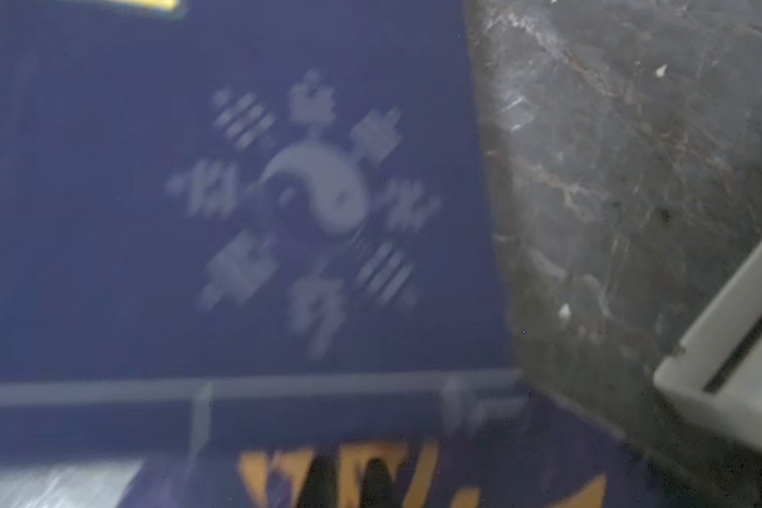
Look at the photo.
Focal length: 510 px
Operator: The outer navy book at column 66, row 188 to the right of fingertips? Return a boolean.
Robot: false
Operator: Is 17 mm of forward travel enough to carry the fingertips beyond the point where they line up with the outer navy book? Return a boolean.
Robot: false
